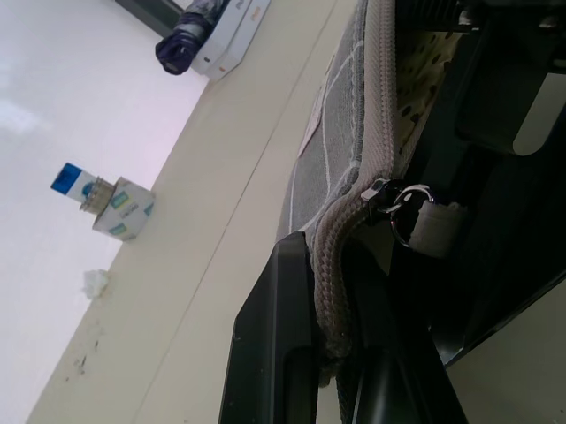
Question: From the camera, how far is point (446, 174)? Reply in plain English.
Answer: That's 68 millimeters.

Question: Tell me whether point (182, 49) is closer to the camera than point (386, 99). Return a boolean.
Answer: False

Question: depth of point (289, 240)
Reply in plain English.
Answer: 80 millimeters or so.

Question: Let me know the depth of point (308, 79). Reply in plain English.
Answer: Its depth is about 300 millimeters.

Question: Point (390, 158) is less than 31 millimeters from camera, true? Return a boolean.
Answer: False

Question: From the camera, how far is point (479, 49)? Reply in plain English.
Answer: It's about 74 millimeters away.

